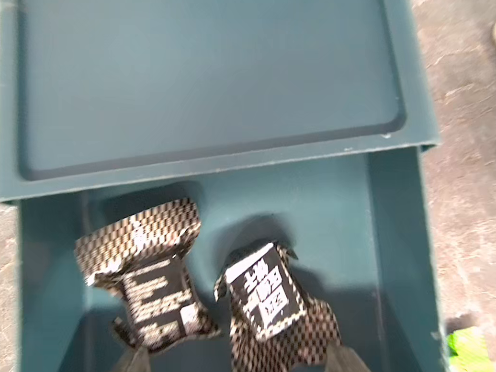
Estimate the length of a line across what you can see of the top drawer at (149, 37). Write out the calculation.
Actual span ≈ 18.2 cm
Edge pixels: (0, 57), (408, 3)
Span in the image = √((408 − 0)² + (57 − 3)²) = 412 px
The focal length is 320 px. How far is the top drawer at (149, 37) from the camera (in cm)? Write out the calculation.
Depth = focal length × actual span / span in the image = 320 × 18.2 / 412 = 14.1 cm
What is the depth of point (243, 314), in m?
0.173
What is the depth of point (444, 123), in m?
0.354
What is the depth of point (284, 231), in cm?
19.6
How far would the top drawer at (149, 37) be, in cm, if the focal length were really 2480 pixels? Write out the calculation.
Depth = focal length × actual span / span in the image = 2480 × 18.2 / 412 = 109.6 cm
